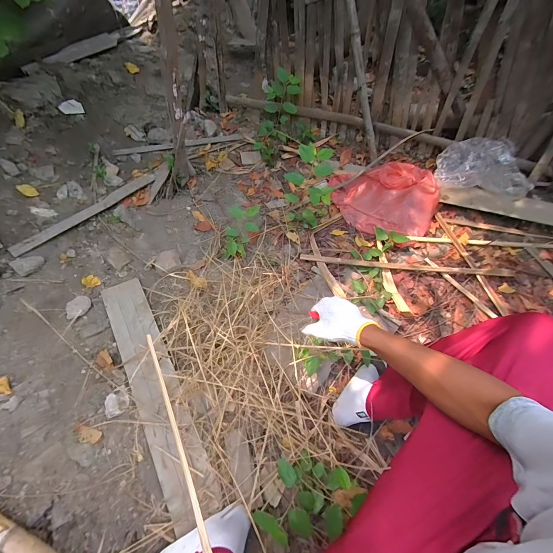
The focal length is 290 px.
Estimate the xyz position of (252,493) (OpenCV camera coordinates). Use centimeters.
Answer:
(-5.2, 46.5, 63.1)

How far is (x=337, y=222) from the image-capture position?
42.66 inches

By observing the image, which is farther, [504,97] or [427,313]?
[504,97]

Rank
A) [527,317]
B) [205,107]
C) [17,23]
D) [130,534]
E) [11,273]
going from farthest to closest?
[205,107], [17,23], [11,273], [130,534], [527,317]

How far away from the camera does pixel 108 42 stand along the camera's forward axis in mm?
1331

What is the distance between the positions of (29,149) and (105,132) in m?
0.264

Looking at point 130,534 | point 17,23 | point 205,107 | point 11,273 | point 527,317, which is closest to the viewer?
point 527,317

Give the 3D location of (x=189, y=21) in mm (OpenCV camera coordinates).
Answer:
(-416, -1215, 1403)

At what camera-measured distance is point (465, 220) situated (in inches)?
42.73

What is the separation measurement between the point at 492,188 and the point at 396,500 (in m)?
1.093

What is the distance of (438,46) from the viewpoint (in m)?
1.005

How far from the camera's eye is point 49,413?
69.3 cm

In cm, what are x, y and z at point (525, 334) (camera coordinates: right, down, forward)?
(39.6, 9.2, 46.7)

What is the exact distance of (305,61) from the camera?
1.138m

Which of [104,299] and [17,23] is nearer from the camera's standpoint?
[104,299]

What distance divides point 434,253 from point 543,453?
32.77 inches

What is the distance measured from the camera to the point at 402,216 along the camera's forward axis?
1087mm

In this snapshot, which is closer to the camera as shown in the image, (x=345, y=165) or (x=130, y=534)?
(x=130, y=534)

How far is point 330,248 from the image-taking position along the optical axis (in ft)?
3.376

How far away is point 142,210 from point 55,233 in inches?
10.46

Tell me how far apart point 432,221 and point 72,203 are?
1266 mm

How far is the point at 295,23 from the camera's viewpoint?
106.2cm

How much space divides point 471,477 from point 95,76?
1.668 m
